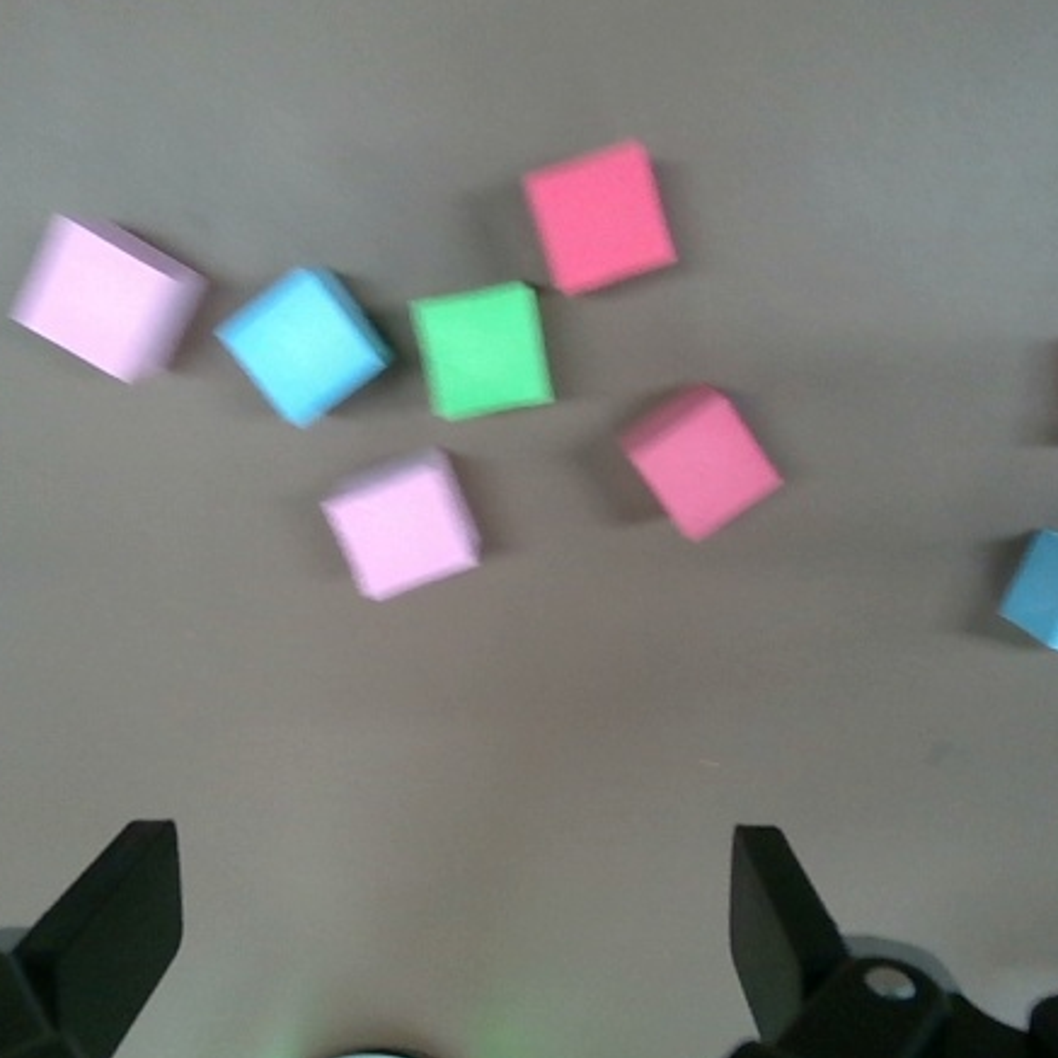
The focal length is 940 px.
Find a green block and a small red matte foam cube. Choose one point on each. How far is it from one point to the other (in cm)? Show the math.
Green block: at (483, 337), depth ~ 49.8 cm
Small red matte foam cube: at (594, 204), depth ~ 47.9 cm
Difference in the image plane ~ 8.6 cm
Depth difference = 49.8 - 47.9 = 1.9 cm
Straight-line distance = sqrt(difference in the image plane**2 + depth difference**2) = sqrt(8.6**2 + 1.9**2) = 8.8 cm
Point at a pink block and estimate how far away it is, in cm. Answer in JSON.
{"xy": [115, 301], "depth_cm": 49.2}
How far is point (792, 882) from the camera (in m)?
0.129
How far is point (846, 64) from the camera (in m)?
0.517
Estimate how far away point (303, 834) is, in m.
0.643
